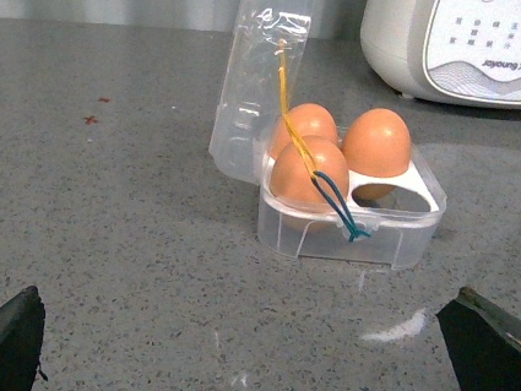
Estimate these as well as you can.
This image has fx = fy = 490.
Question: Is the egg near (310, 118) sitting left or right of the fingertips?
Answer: right

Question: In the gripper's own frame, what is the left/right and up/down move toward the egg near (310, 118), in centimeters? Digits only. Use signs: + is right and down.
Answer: [5.7, 3.2]

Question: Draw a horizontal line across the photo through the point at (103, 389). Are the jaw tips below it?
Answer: no

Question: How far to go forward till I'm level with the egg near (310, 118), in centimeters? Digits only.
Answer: 19.8

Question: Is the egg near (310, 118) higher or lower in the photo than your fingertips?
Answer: higher

